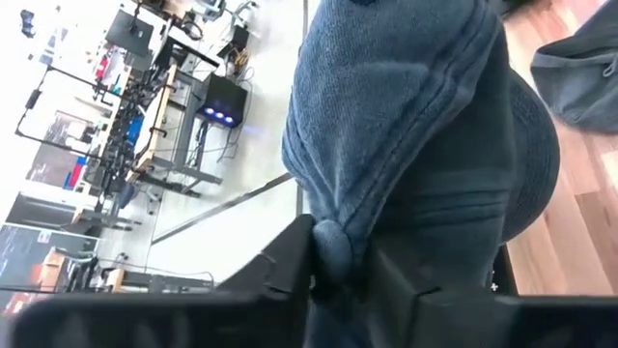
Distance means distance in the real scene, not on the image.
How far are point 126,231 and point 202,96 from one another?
3253mm

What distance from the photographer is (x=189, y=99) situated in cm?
346.4

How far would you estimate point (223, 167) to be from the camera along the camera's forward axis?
3607mm

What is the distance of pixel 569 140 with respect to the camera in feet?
1.555

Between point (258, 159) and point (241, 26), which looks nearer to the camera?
point (258, 159)

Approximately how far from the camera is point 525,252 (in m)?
0.472

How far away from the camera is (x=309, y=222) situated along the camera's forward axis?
9.2 centimetres

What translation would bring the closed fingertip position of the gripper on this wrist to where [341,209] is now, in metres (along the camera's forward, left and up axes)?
(-0.018, 0.001, 0.010)

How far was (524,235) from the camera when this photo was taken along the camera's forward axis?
48.1 centimetres

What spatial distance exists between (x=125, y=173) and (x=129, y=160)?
17.8 centimetres

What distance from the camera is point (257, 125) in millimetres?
3299

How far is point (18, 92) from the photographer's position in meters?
3.769

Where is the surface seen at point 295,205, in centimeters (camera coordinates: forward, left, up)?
(236.3, 11.4, -21.7)

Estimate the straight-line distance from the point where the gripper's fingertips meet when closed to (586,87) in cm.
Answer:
55.3

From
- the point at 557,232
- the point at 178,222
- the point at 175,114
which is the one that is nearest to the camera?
the point at 557,232

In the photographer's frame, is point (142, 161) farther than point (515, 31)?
Yes

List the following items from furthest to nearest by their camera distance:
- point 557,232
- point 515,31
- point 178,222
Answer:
1. point 178,222
2. point 515,31
3. point 557,232

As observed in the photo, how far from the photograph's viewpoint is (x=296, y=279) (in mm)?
63

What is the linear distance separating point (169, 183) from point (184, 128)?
0.697m

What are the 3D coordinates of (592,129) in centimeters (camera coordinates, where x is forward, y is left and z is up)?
(45.4, -41.4, 7.0)

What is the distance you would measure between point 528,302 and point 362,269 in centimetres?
5.4

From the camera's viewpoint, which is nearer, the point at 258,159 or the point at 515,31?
the point at 515,31

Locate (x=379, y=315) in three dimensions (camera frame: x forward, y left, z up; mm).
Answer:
(81, -18, -36)

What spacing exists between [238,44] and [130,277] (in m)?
3.050

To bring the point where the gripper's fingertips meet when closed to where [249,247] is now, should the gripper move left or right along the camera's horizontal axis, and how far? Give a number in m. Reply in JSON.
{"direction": "left", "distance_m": 0.535}

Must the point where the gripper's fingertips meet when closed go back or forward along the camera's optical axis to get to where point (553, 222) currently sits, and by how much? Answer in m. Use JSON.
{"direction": "forward", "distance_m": 0.348}

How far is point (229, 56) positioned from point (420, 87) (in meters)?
4.457
